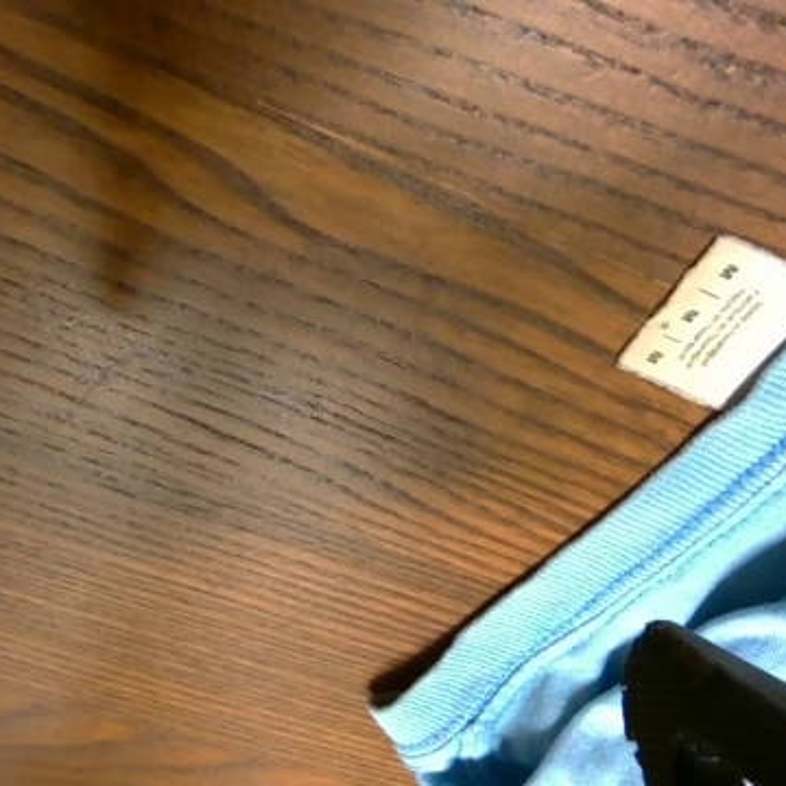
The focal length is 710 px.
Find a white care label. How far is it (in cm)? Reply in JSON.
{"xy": [745, 298], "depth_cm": 11.6}
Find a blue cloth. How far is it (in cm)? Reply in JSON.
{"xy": [769, 546], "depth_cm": 14.2}
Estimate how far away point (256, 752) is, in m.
0.20
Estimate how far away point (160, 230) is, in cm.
11.2
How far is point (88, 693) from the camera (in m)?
0.18
